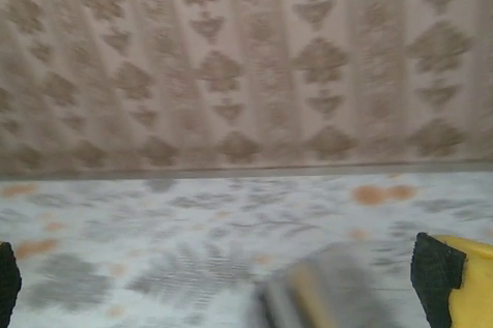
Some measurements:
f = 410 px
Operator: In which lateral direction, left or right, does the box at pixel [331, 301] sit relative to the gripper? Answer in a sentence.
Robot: Relative to the end effector, the box at pixel [331, 301] falls on the right.
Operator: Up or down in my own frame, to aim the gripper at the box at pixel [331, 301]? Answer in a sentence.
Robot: In the gripper frame, pointing straight at the box at pixel [331, 301] requires the gripper to move down.
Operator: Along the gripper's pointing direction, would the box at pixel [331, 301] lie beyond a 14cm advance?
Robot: Yes.
